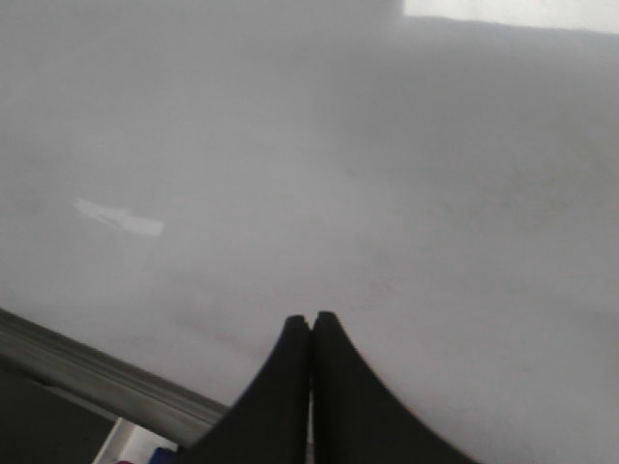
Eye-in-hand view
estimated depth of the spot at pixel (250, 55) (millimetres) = 177
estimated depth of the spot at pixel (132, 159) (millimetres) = 192
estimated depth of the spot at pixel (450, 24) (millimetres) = 159
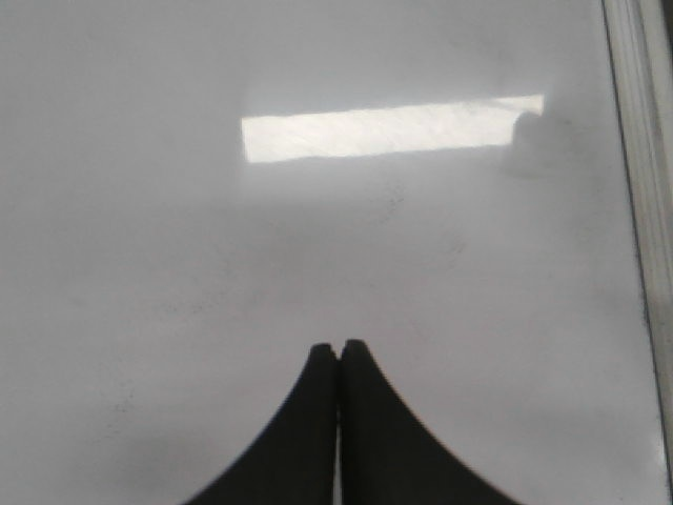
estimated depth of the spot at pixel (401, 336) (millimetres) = 170
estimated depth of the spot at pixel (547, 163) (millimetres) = 177
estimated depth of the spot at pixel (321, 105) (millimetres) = 187
